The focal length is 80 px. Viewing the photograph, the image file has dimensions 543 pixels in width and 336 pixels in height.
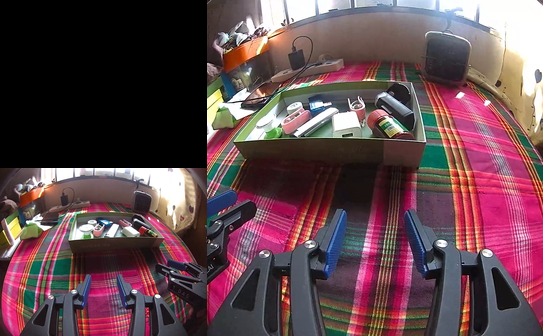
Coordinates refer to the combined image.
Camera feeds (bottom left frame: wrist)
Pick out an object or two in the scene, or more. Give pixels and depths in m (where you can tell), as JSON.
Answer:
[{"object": "power strip", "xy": [81, 205], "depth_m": 0.378}, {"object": "blue case", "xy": [103, 221], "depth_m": 0.230}, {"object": "shallow green cardboard box", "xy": [114, 245], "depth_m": 0.164}, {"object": "pink clip", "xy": [99, 230], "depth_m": 0.210}, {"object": "white lighter", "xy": [112, 230], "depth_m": 0.206}, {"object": "heart-print curtain", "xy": [181, 206]}]

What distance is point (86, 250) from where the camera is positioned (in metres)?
0.16

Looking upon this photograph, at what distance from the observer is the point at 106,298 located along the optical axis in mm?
112

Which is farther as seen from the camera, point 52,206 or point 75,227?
point 52,206

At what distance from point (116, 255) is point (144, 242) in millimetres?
77

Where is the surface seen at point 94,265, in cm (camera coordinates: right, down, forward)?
(-1.7, 1.9, 15.0)

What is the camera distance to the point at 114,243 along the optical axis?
0.16 metres

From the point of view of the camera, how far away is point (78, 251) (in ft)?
0.53

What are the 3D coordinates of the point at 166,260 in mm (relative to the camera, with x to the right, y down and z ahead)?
(171, 12, 167)

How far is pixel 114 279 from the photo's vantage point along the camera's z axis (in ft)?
0.44

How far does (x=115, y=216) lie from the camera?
0.838ft

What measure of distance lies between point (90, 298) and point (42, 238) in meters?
0.24

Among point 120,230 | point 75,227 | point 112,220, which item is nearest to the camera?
point 75,227

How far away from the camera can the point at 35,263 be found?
0.14 metres

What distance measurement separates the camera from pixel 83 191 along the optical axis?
40.6 centimetres

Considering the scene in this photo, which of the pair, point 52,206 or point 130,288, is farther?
point 52,206

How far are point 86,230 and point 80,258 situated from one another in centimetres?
6.3

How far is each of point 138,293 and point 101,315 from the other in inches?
2.62
